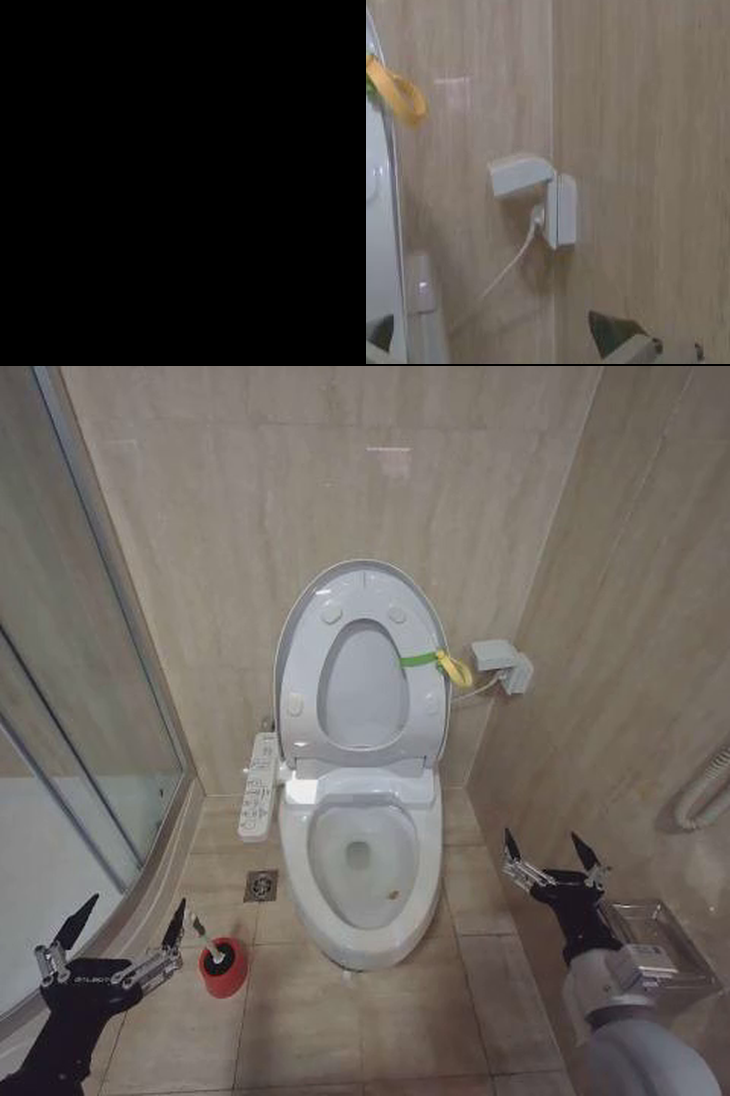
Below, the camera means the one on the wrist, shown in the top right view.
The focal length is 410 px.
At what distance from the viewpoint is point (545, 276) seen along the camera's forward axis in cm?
91.8

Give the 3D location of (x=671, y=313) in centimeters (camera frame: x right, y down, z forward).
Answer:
(13.9, 11.3, 49.0)

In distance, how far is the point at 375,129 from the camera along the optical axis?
485 mm

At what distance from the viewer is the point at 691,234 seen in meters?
0.455

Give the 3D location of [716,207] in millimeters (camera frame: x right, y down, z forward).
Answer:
(158, 19, 419)

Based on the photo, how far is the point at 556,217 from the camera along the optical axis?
77.6 centimetres

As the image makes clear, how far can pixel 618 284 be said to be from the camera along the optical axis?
2.019 ft

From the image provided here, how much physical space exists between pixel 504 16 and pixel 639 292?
21.26 inches

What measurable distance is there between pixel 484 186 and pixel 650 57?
0.460 meters

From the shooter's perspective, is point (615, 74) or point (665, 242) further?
point (615, 74)

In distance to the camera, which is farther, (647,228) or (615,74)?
(615,74)

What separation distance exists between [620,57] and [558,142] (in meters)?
0.288

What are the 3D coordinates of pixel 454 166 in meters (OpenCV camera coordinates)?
(-0.203, -0.025, 0.872)

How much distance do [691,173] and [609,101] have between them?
0.692 ft

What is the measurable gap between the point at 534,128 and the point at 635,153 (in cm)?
37.5

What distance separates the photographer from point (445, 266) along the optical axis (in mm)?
873

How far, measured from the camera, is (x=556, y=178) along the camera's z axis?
778 millimetres

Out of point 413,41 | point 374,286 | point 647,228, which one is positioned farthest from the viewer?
point 413,41

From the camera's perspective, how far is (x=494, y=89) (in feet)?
2.912

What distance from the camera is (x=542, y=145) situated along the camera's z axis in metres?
0.914

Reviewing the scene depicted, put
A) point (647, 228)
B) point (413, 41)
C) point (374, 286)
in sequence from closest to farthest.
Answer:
point (374, 286)
point (647, 228)
point (413, 41)

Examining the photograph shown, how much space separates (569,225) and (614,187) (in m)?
0.164

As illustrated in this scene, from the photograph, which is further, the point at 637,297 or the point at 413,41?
the point at 413,41
